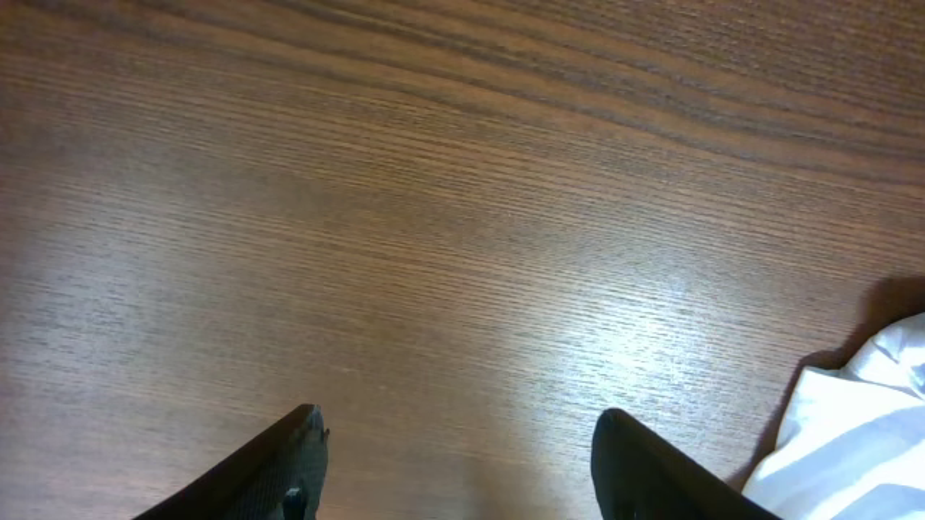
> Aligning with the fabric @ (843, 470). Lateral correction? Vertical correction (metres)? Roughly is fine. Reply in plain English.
Move 0.19m to the right and 0.12m down.
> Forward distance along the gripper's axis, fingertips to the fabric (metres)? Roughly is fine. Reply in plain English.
Roughly 0.10m ahead of the tips.
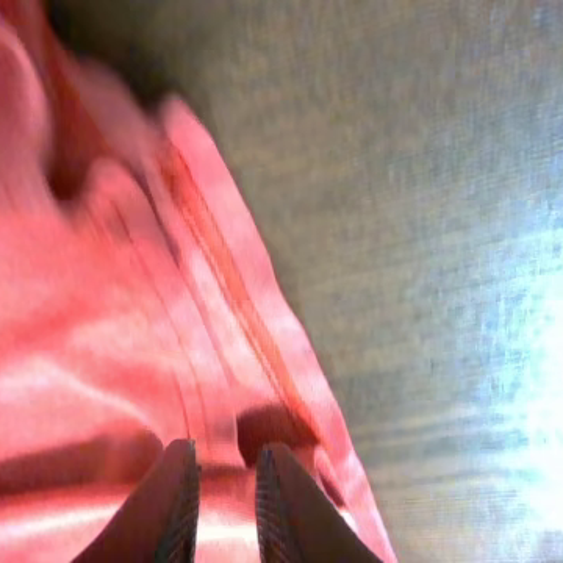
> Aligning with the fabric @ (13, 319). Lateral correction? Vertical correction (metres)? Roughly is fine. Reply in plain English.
Move 0.06m to the left and 0.00m up.
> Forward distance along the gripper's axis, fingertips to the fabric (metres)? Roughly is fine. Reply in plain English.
Roughly 0.05m ahead of the tips.
